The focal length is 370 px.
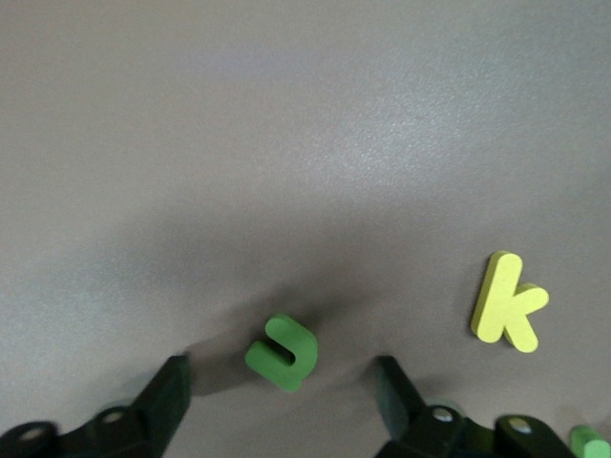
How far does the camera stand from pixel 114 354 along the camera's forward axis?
15.4 cm

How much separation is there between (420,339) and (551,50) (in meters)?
0.116

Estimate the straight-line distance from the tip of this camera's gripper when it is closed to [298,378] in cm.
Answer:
2.3

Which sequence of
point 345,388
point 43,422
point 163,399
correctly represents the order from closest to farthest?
point 43,422 → point 163,399 → point 345,388

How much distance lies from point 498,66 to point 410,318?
98 millimetres

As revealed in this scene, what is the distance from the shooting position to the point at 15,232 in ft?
0.500

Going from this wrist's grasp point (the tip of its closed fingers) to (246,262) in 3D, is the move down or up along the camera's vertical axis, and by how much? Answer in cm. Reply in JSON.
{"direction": "up", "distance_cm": 4.7}

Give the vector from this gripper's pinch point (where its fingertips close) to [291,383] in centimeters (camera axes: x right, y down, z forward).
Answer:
(0.5, -0.1, -2.1)

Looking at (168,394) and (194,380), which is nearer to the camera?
(168,394)

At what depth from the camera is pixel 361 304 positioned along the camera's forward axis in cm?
14.4

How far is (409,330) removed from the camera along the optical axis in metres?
0.143

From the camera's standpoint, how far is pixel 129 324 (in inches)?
5.98

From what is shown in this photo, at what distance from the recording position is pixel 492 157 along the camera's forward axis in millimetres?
135

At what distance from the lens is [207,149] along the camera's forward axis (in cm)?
14.3

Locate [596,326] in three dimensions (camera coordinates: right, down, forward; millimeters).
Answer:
(108, 36, 137)

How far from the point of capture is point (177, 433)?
15.4cm

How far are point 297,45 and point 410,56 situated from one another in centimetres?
4.2

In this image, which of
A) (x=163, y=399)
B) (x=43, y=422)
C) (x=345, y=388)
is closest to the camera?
(x=43, y=422)

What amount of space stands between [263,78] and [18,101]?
0.100 m

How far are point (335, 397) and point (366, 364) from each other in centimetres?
1.9

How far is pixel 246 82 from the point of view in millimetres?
140

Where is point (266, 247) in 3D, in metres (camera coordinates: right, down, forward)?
(-0.016, 0.007, 0.145)

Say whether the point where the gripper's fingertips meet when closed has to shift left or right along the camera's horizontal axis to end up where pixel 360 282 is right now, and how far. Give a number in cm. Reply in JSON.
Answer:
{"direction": "right", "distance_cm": 3.1}

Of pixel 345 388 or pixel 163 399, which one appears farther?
pixel 345 388

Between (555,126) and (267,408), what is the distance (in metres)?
0.154

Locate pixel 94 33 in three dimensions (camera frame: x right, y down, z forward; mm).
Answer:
(-83, -77, 143)

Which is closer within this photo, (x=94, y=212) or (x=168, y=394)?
(x=168, y=394)
